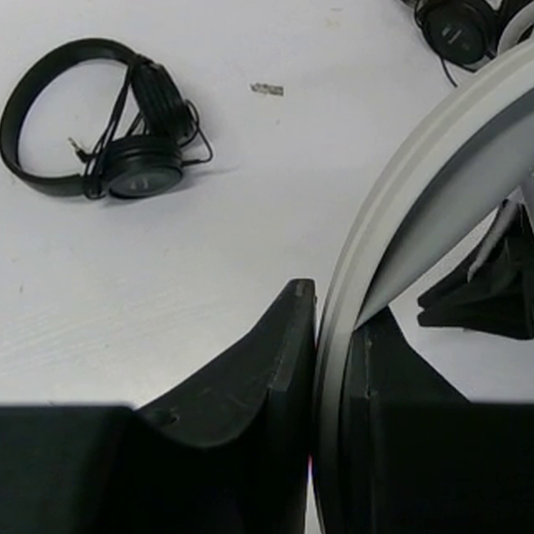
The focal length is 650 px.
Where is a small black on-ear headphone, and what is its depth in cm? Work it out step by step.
Position in the image: (140, 163)
Edge pixels: (2, 118), (198, 118)
Size in the image = 198 - 2 = 196 px
True size ≈ 16.9 cm
Depth = focal length × true size / size in the image = 650 × 16.9 / 196 = 56.0 cm
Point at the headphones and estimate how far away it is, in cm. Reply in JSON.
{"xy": [456, 20], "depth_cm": 60.6}
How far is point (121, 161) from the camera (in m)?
0.521
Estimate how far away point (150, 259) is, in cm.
55.7
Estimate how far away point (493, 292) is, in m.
0.414
